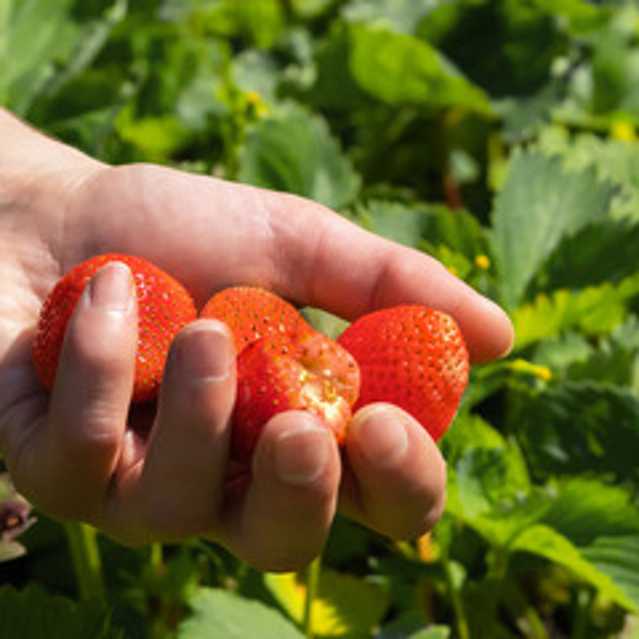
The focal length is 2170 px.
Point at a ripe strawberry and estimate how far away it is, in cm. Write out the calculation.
Position in the image: (153, 320)
Edges: (38, 328), (193, 312)
Size in the image = √((193 − 38)² + (328 − 312)²) = 156 px
True size ≈ 3.2 cm
Depth = focal length × true size / size in the image = 2170 × 3.2 / 156 = 44.5 cm
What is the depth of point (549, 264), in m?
0.541
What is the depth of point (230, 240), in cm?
48.0
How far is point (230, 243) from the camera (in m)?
0.480
